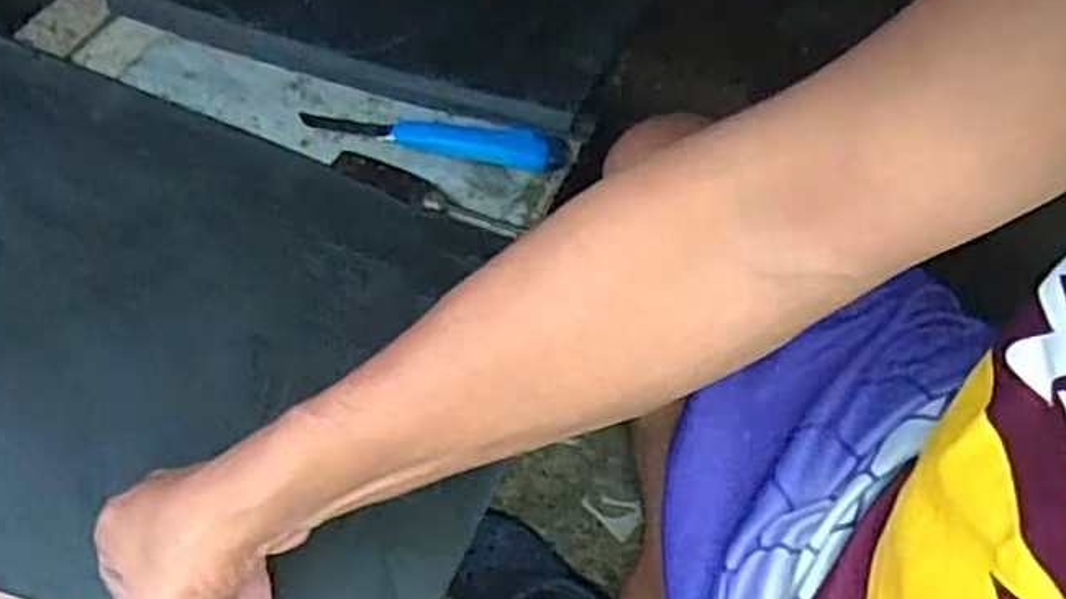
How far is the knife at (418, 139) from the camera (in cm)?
77.7
